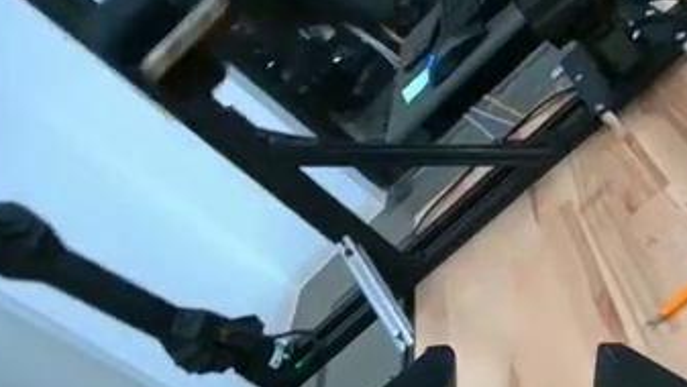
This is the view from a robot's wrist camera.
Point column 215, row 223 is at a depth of 11.9 feet.
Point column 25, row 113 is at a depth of 10.9 feet.
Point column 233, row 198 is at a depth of 12.0 feet.
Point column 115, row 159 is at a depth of 11.4 feet.
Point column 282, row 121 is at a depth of 12.8 feet.
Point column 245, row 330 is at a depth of 3.0 feet.
